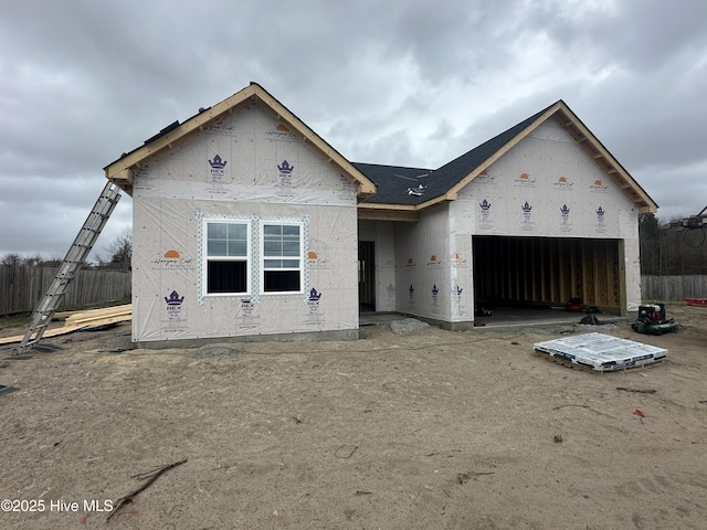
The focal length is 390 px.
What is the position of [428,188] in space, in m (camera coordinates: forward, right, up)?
(13.44, 2.57, 2.64)

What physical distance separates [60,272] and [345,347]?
626 cm

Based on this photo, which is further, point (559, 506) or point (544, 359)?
point (544, 359)

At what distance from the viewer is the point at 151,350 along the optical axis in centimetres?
812

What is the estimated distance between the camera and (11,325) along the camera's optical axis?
13.2m

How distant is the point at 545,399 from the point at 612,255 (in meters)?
10.9

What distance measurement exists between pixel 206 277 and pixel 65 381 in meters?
3.21

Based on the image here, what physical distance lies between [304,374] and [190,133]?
5797mm

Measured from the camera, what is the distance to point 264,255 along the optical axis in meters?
9.01

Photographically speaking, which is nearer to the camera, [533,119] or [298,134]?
[298,134]

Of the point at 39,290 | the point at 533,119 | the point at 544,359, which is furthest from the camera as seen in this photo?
the point at 39,290

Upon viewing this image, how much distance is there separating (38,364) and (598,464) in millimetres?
8761

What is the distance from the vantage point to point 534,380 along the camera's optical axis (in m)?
6.77

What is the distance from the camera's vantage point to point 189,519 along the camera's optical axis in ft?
9.51

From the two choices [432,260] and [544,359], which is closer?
[544,359]

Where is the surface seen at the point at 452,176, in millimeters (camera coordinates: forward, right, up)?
(12461, 3157, 2840)

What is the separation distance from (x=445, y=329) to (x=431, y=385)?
207 inches

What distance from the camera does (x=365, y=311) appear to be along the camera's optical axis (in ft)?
48.4

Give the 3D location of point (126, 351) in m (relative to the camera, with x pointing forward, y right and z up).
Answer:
(7.97, -4.64, -1.77)

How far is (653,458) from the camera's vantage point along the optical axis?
4023 millimetres

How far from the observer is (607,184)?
1308cm

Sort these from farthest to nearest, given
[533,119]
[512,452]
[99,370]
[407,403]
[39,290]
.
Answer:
1. [39,290]
2. [533,119]
3. [99,370]
4. [407,403]
5. [512,452]

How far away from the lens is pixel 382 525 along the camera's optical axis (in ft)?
9.40
